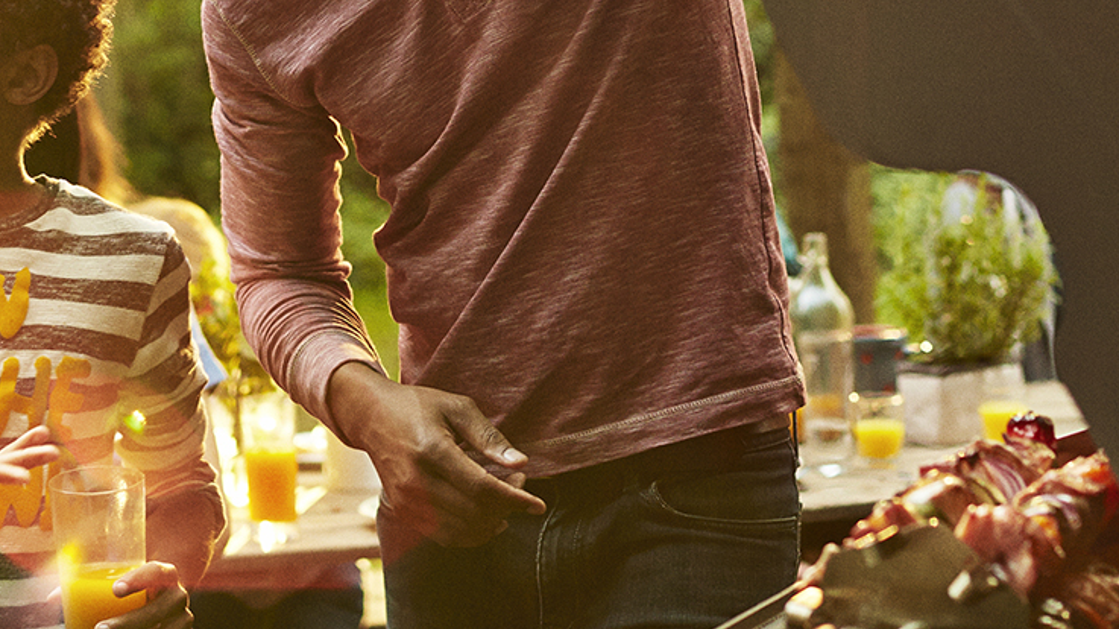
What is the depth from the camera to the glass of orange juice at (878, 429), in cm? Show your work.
Edges: (877, 393), (877, 467)
Actual size across the line of sight ≈ 12.9 cm
Size in the image = 467 - 393 = 74 px
Focal length ≈ 1810 px
Distance from the camera = focal length · actual size / size in the image = 1810 · 12.9 / 74 = 315.5 cm
